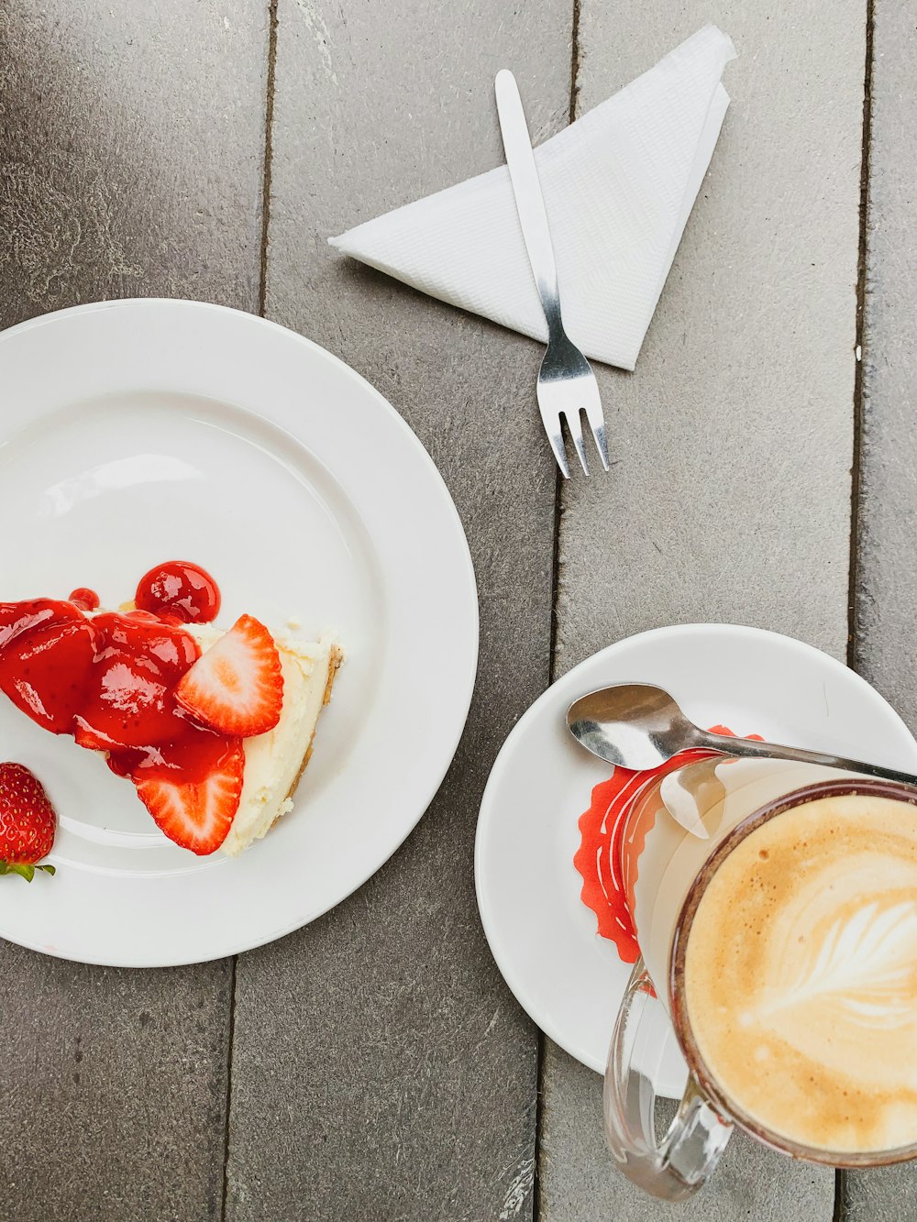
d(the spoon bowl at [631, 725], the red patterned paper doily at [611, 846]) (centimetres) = 4.3
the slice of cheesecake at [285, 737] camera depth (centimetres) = 40.9
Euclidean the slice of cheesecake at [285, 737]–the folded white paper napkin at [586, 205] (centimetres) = 22.1
